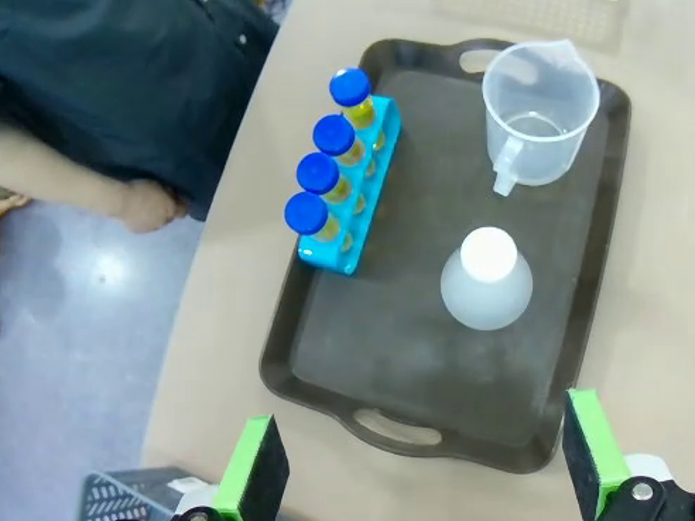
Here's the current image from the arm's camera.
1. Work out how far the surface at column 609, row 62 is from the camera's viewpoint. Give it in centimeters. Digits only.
48.6
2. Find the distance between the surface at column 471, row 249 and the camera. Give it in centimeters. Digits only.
34.1
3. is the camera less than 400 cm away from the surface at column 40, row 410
Yes.
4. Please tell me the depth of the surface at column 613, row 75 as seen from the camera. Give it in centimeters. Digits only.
48.2
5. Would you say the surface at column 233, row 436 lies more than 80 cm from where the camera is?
No.
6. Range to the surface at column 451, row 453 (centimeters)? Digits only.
42.3
